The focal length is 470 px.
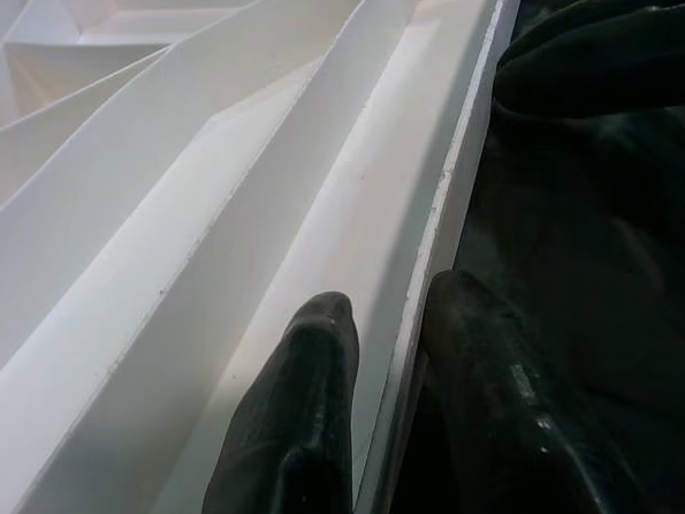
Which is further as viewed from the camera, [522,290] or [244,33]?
[244,33]

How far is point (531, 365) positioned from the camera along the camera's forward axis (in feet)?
0.203

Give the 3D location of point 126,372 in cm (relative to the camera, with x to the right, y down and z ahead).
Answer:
(-4.4, 2.4, 9.5)

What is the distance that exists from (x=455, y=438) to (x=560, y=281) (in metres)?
0.088

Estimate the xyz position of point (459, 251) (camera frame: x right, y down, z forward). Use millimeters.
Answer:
(37, -2, 145)

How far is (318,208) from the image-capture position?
165 millimetres

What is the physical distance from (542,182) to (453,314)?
0.367 feet

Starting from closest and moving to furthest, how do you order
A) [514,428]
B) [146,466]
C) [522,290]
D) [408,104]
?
[514,428] < [146,466] < [522,290] < [408,104]

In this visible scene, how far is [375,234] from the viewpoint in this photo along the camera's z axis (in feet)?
0.493

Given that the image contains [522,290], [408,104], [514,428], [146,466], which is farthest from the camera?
[408,104]

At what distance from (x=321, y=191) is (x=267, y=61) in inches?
3.14

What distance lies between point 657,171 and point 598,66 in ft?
0.151

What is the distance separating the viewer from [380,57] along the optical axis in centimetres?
21.0

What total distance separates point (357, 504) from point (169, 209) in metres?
0.133

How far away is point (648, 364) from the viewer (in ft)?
0.406

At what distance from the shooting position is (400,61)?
0.214m

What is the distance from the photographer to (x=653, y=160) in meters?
0.168

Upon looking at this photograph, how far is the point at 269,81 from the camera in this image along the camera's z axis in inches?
8.39

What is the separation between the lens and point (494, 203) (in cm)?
16.2

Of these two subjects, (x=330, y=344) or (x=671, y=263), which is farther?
(x=671, y=263)

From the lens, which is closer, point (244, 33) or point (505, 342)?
point (505, 342)

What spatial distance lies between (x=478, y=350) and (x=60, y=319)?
0.134 meters

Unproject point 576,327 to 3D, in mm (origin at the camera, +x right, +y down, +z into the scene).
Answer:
(67, 20, 132)
